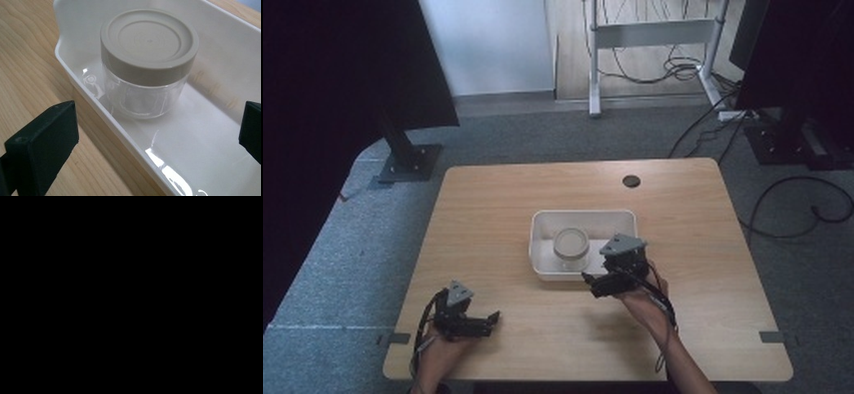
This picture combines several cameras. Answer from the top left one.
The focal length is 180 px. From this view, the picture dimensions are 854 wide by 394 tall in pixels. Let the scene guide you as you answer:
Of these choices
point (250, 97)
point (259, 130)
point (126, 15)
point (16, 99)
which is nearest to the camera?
point (259, 130)

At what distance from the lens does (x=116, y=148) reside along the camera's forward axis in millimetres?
179

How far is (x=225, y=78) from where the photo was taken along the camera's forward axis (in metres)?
0.193

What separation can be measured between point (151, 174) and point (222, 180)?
7.6 centimetres

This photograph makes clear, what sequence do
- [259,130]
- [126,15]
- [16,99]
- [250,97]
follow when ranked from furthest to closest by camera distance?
[16,99] → [250,97] → [126,15] → [259,130]

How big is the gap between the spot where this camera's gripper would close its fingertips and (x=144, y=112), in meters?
0.066

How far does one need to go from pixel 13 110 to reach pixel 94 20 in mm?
134

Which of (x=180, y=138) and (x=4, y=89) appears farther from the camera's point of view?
(x=4, y=89)

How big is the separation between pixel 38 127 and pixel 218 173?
166mm

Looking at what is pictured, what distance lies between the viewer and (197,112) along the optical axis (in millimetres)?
202

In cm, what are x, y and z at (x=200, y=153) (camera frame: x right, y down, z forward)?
(7.1, 5.7, 17.5)

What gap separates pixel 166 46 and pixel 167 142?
9.7 cm

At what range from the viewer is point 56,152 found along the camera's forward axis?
7.4 cm

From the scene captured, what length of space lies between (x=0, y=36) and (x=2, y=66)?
6.7 centimetres

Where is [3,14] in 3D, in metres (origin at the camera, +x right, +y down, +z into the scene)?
(-0.209, -0.139, 0.307)

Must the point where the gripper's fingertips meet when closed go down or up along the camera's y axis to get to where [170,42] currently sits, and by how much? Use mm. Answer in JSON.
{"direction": "up", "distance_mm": 51}

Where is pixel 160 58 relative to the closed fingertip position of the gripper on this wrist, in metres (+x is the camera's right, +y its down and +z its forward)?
(0.006, -0.036, 0.019)

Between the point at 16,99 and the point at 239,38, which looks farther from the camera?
the point at 16,99

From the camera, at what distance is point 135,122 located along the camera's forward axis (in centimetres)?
19.4

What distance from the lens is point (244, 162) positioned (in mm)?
171

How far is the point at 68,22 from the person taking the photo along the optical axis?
0.600ft

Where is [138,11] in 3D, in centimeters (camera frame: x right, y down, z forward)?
(0.8, -7.8, 15.9)

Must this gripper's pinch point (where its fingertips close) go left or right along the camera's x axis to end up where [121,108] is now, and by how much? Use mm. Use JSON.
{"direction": "left", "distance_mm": 26}

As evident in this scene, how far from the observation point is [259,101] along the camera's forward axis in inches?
6.83

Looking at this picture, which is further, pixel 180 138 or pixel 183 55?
pixel 180 138

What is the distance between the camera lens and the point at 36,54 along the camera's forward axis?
253 millimetres

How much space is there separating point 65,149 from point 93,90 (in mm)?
143
